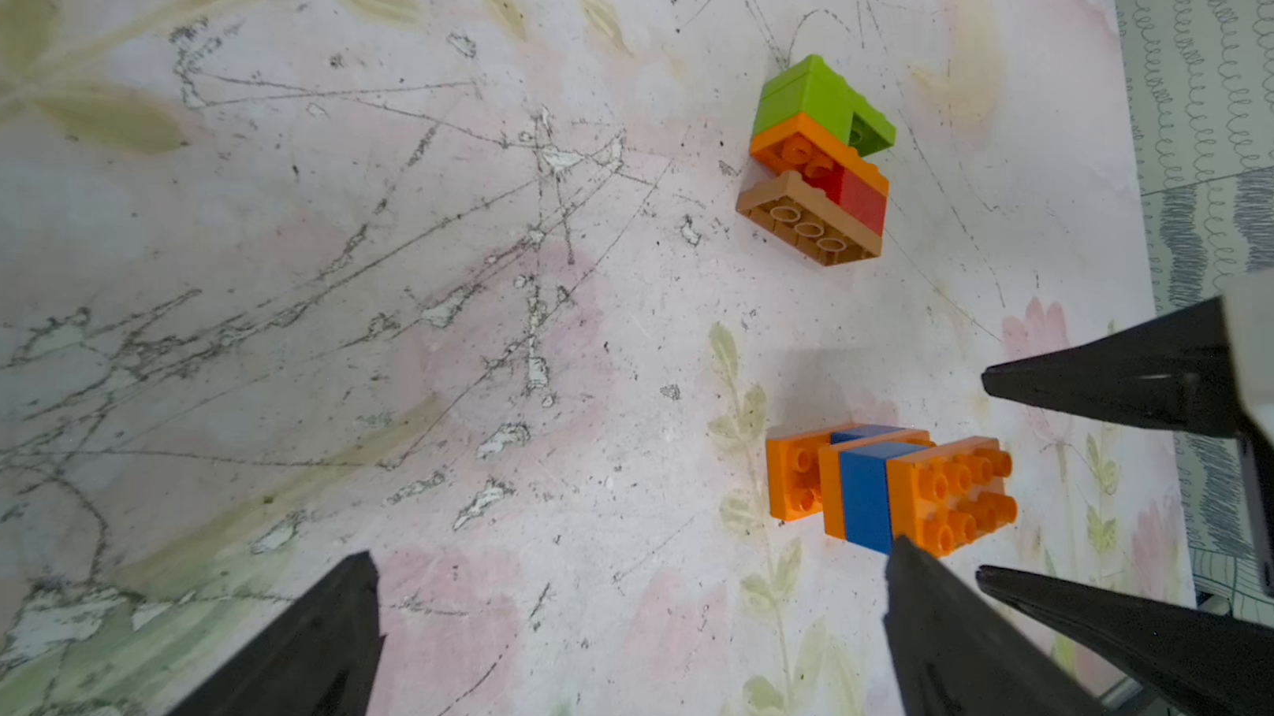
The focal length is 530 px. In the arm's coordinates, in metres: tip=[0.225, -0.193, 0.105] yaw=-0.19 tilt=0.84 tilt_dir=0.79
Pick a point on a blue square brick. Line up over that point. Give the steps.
Blue square brick: at (864, 461)
Where the gripper would land: (485, 499)
Offset right in the picture ≈ 0.127 m
Offset up in the picture ≈ 0.008 m
Picture right, in the arm's axes = (cos(yaw), sin(yaw)) = (cos(-0.19), sin(-0.19)) = (0.982, -0.189)
Picture up, in the arm's axes = (-sin(yaw), cos(yaw)) = (0.189, 0.982)
Move = offset right · picture right + offset up · picture up = 0.127 · (0.982, -0.189) + 0.008 · (0.189, 0.982) = (0.126, -0.016) m
Goal = tip + move = (0.225, -0.193) + (0.126, -0.016) = (0.351, -0.209) m
Distance to move = √(0.126² + (-0.016)²) = 0.127 m
Already lined up (within 0.02 m)? 0.127 ≥ 0.02, so no
